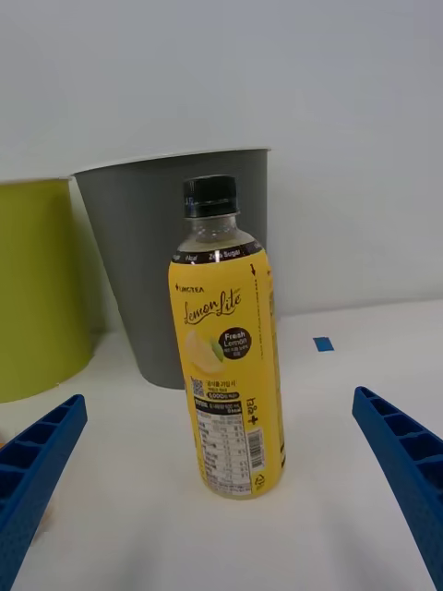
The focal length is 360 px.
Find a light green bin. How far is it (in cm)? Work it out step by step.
Pixel: (38, 287)
Edge pixels: (52, 179), (52, 388)
Size in pixels = 388 − 179 = 209 px
True size ≈ 23.4 cm
Distance from the camera = focal length × true size / size in pixels = 360 × 23.4 / 209 = 40.3 cm
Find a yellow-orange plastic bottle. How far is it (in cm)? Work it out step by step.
Pixel: (228, 360)
Edge pixels: (177, 341), (275, 334)
Size in pixels = √((275 − 177)² + (341 − 334)²) = 98 px
True size ≈ 5.9 cm
Distance from the camera = focal length × true size / size in pixels = 360 × 5.9 / 98 = 21.7 cm
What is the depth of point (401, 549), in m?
0.200
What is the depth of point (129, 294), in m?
0.354
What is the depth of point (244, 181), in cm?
31.7
